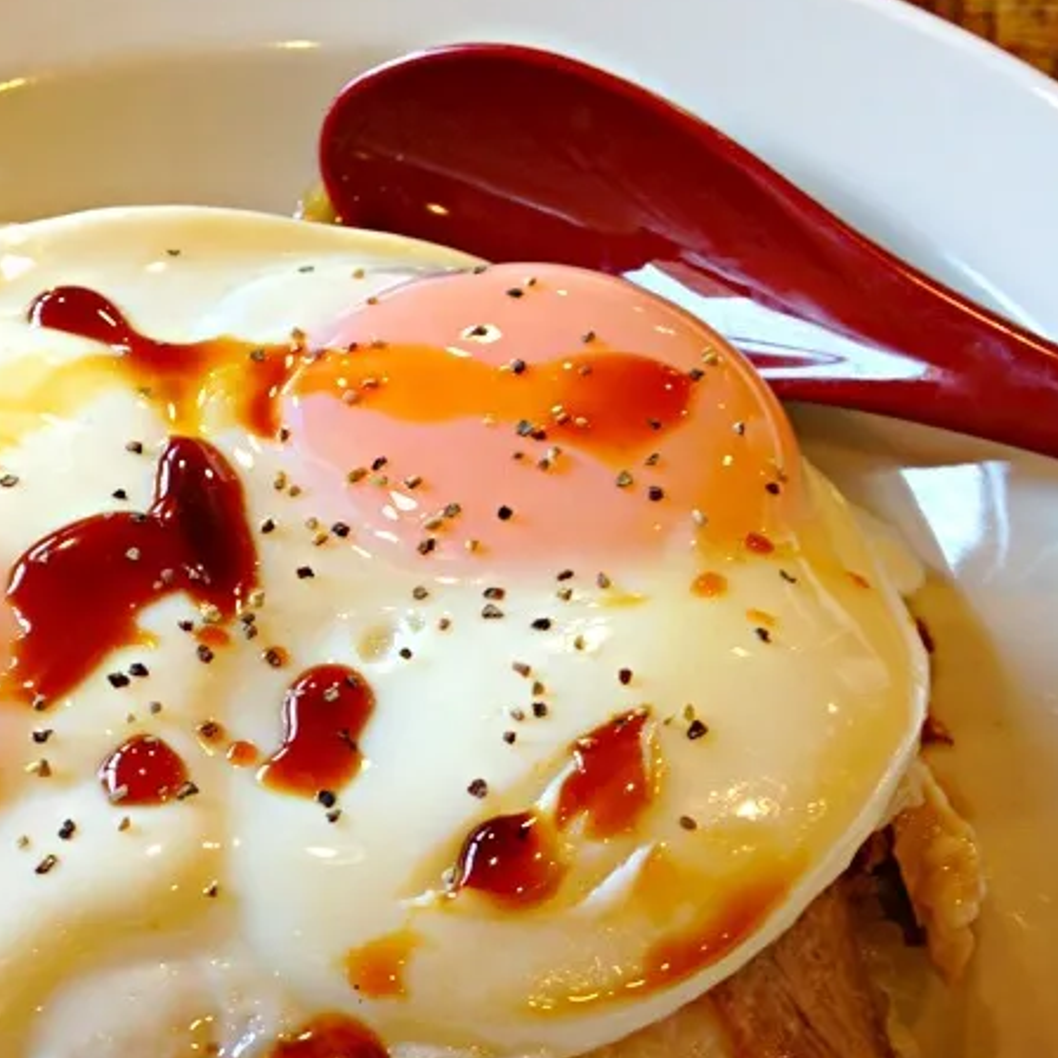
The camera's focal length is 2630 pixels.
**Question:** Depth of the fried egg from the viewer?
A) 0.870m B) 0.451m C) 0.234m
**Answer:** C

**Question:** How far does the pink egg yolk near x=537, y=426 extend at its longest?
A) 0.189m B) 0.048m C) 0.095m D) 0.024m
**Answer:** B

